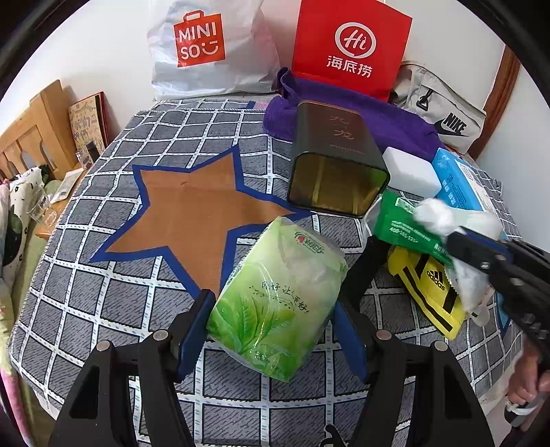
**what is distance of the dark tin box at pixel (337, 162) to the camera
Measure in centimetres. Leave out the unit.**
14.4

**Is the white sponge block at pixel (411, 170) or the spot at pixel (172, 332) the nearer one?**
spot at pixel (172, 332)

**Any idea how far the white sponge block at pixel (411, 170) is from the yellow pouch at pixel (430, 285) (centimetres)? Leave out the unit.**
14.4

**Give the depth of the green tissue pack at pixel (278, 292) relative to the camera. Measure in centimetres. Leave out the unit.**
10.0

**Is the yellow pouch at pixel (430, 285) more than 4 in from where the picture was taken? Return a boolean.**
true

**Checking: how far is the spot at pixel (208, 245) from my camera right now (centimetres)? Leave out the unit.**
15.9

